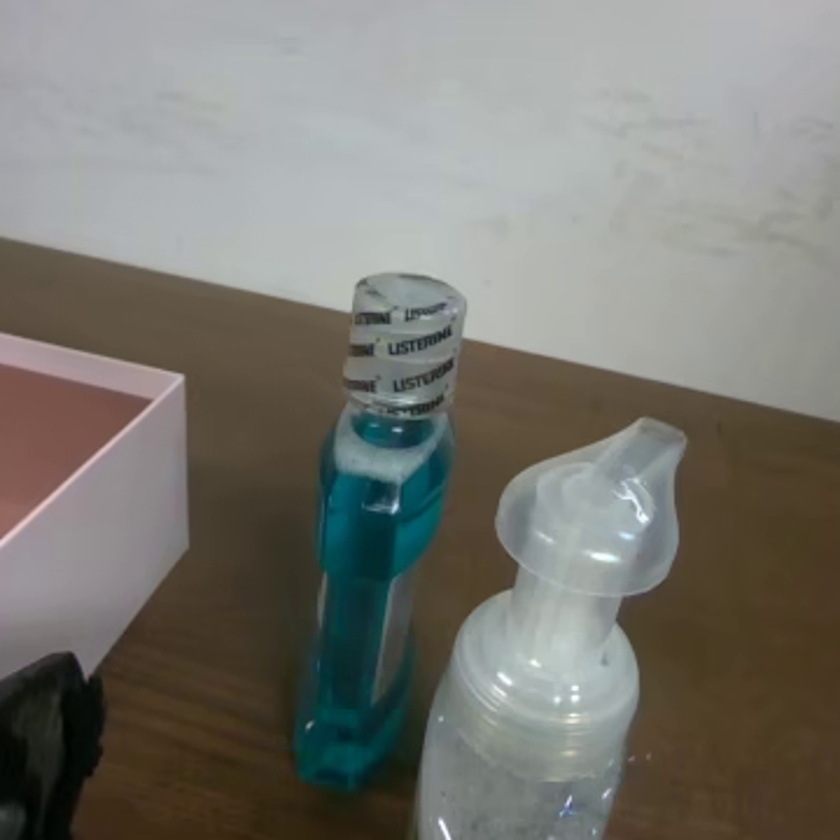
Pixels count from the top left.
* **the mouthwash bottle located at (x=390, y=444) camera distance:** 209 mm
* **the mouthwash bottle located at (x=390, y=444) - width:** 32 mm
